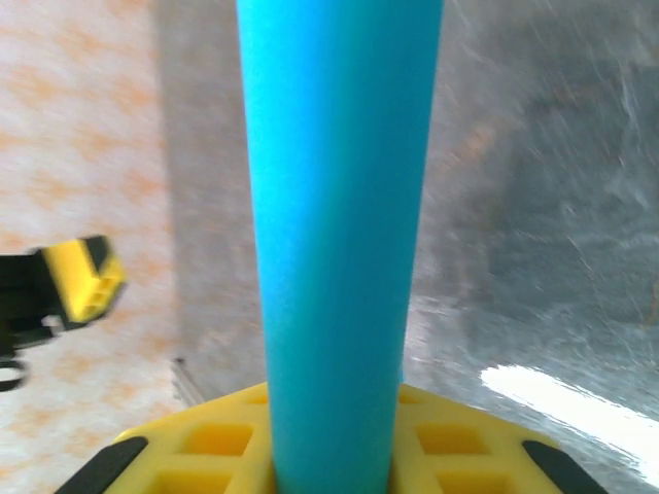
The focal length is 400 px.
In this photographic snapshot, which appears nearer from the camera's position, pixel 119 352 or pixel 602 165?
pixel 602 165

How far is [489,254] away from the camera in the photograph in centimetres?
19.5

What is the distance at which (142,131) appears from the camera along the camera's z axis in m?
0.650

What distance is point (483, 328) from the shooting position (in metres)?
0.203

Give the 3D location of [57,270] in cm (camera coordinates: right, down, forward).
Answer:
(-18.9, 1.8, 27.2)

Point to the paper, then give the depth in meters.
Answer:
[335, 226], 0.040 meters

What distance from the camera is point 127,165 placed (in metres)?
0.644

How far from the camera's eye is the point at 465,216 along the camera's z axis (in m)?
0.203

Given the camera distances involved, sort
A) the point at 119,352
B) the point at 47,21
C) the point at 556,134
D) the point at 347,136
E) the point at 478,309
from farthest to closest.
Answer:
the point at 119,352 > the point at 47,21 > the point at 478,309 > the point at 556,134 > the point at 347,136

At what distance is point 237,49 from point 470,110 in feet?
0.891

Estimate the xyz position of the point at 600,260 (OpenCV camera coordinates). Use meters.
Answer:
(0.105, 0.007, 0.156)

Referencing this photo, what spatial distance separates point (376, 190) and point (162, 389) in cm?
80.7

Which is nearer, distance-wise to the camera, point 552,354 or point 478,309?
point 552,354

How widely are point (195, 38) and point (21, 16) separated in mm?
285

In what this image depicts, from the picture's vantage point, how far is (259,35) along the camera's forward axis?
1.46 inches

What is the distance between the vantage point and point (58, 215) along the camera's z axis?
0.597 m

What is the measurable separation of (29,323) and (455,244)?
0.286 meters

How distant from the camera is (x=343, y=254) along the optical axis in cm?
4.1
